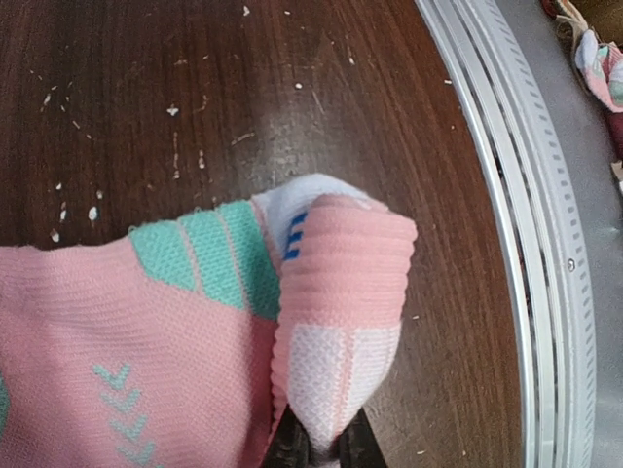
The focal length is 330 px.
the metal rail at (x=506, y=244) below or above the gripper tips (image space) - Above
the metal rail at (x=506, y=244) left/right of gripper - Right
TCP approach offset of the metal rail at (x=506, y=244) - 9 cm
